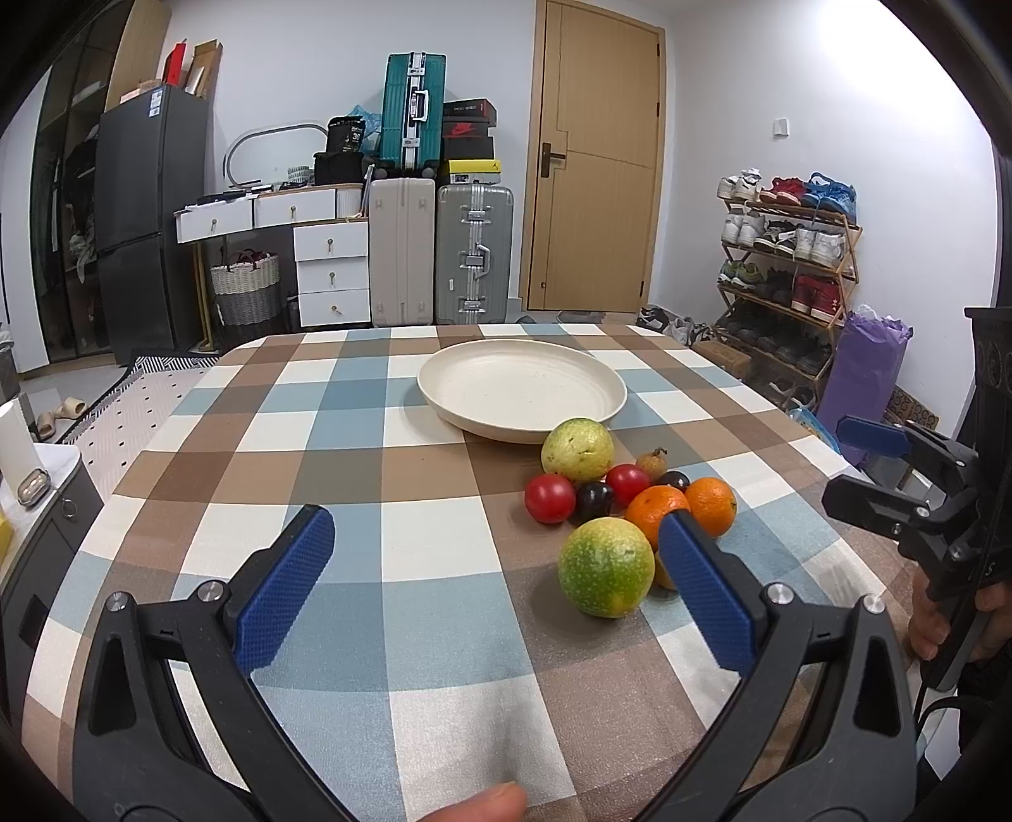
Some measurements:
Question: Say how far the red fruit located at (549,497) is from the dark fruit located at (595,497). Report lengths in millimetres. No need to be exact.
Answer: 30 mm.

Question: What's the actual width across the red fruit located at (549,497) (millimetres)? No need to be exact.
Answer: 31 mm.

